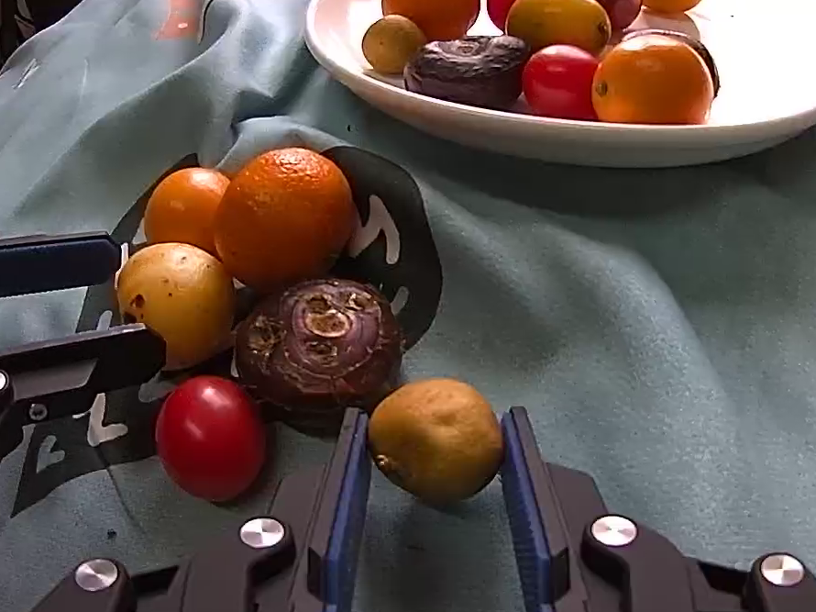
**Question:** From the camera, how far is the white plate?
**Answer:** roughly 213 millimetres

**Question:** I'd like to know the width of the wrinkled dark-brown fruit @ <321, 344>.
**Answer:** roughly 42 millimetres

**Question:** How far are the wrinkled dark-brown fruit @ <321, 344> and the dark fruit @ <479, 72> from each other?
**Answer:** roughly 110 millimetres

